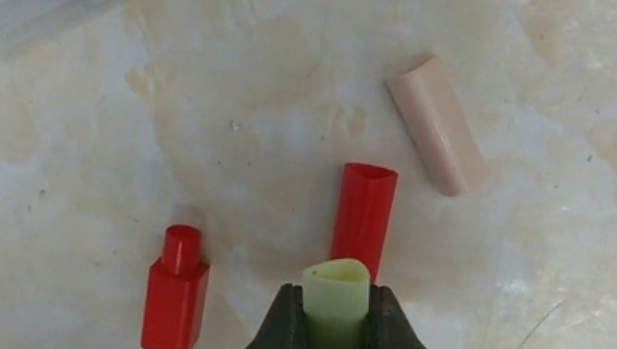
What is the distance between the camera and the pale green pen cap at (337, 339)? 12.9 cm
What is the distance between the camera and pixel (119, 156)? 17.0 cm
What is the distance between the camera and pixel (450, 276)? 16.4 cm
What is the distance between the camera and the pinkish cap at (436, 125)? 14.5 cm
